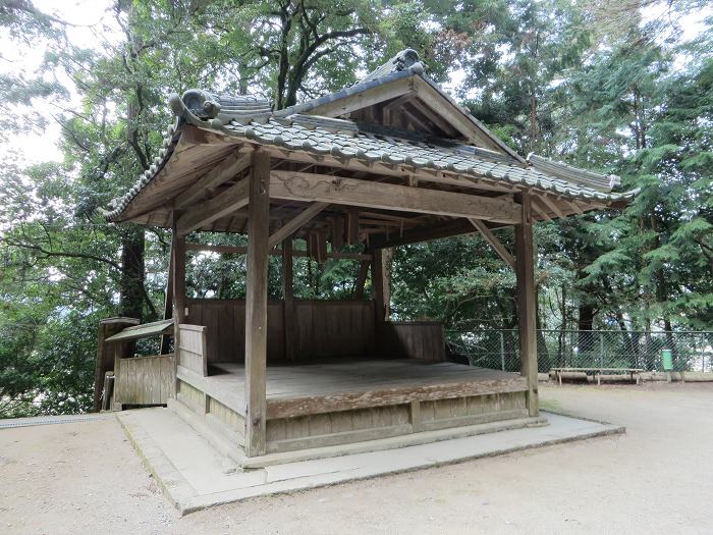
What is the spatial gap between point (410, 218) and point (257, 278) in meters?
3.76

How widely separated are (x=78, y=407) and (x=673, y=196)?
14.2 metres

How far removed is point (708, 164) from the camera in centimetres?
1048

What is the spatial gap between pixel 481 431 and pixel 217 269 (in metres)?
7.70

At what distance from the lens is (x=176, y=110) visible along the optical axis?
9.53ft

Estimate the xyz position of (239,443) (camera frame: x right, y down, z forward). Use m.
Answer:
(-1.02, 1.55, 3.99)

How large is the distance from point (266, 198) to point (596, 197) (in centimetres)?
367

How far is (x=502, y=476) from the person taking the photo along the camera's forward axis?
377 centimetres

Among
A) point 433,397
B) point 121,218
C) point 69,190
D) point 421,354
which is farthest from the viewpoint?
point 69,190

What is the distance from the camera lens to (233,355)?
22.7ft

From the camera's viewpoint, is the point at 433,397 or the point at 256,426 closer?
the point at 256,426

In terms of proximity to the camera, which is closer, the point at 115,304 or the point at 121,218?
the point at 121,218

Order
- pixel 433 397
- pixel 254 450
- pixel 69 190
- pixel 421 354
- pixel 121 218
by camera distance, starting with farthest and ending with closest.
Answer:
pixel 69 190 > pixel 421 354 > pixel 121 218 > pixel 433 397 > pixel 254 450

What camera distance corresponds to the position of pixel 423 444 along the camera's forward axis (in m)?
4.44

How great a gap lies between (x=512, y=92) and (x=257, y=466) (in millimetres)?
12544

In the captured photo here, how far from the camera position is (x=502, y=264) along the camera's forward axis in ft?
35.3

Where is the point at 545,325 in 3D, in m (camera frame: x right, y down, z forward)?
(6.44, 1.98, 15.47)

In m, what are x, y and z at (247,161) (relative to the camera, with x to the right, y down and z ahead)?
(-0.95, -0.92, 3.95)

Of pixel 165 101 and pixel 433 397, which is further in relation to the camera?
pixel 165 101

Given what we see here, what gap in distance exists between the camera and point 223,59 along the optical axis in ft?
36.2

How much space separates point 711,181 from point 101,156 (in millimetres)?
13922

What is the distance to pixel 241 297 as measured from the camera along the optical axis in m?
11.4

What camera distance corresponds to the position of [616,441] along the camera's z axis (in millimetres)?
4828
